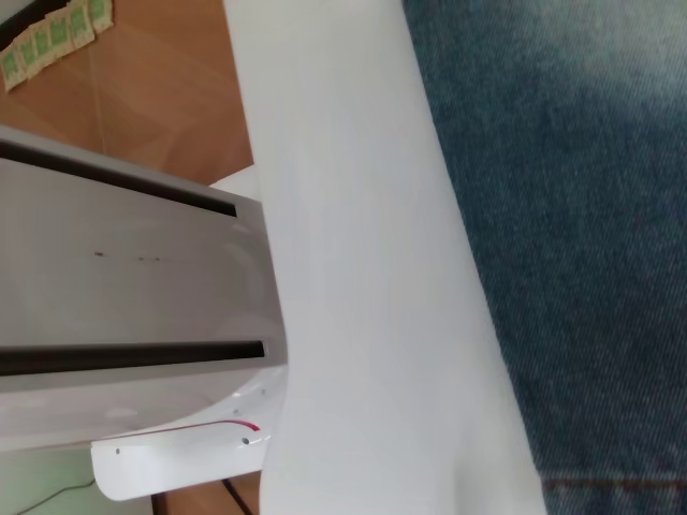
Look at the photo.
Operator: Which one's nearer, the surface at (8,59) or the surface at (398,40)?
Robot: The surface at (398,40).
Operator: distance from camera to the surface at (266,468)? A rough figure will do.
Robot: Around 0.24 meters.
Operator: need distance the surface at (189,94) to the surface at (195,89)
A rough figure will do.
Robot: Around 0.02 meters.
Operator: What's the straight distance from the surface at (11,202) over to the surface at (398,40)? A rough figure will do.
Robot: Around 0.33 meters.
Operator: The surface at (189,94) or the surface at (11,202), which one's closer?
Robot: The surface at (11,202).
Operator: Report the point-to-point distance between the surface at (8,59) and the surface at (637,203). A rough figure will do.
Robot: Around 1.71 meters.
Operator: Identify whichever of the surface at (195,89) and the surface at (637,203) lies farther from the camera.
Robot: The surface at (195,89).
